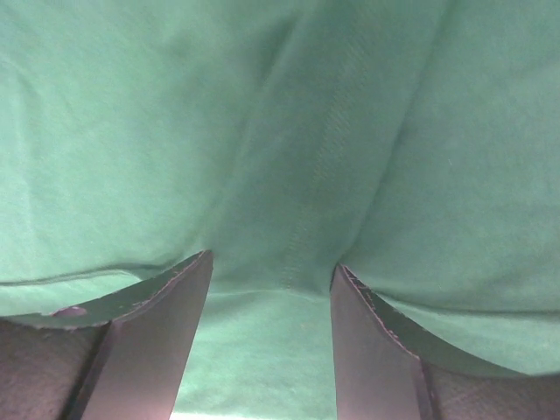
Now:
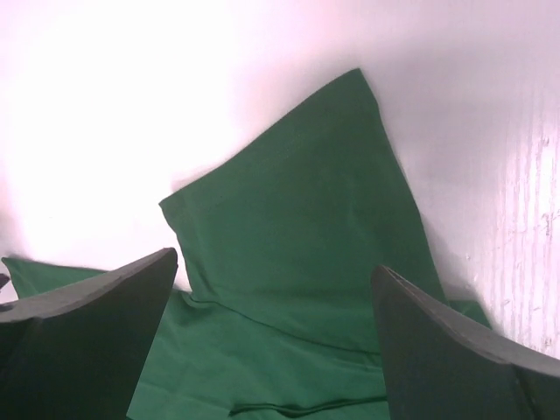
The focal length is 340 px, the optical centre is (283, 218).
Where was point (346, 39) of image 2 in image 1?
out of view
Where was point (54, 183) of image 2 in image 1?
out of view
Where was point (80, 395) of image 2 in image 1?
on the gripper
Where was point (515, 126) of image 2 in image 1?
out of view
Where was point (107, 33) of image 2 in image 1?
out of view
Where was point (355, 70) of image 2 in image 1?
out of view
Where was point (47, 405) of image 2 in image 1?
on the gripper
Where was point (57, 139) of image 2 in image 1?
out of view
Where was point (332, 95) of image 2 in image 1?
out of view
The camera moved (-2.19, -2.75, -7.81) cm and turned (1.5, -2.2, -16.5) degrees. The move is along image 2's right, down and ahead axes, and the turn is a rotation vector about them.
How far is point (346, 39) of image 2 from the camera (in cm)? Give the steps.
In image 1: out of view, so can't triangulate
Depth ≈ 20.2 cm
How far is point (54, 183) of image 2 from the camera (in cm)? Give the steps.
In image 1: out of view, so can't triangulate
Depth ≈ 38.6 cm
